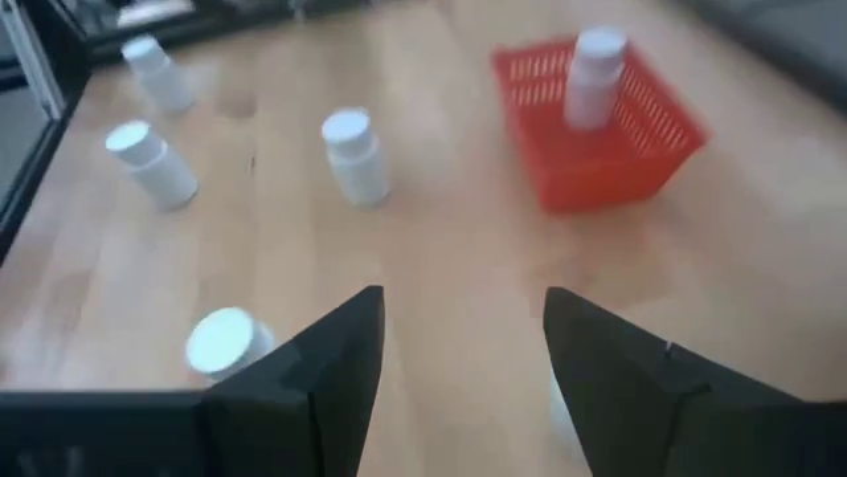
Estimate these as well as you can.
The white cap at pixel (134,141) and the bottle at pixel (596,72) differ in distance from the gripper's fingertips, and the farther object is the white cap.
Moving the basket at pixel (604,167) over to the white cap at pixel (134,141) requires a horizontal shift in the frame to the left.
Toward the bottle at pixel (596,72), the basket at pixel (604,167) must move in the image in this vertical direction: up.
